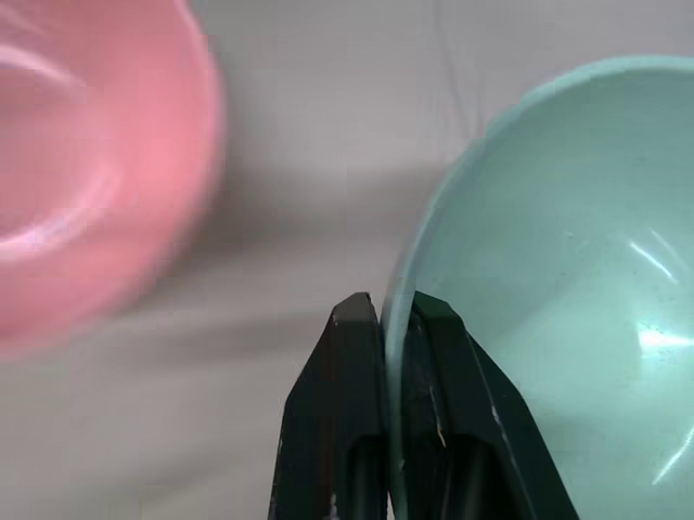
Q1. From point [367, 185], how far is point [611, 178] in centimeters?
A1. About 11.4 cm apart.

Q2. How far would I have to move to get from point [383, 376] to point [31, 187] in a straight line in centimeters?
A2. Somewhere around 14.6 cm.

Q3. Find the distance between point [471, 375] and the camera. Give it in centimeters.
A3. Somewhere near 6.6 cm.

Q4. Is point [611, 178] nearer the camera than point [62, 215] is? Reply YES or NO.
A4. YES

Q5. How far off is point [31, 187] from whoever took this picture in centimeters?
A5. I'd estimate 14.9 cm.

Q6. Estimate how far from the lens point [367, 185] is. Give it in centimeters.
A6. Point [367, 185] sits about 21.4 cm away.

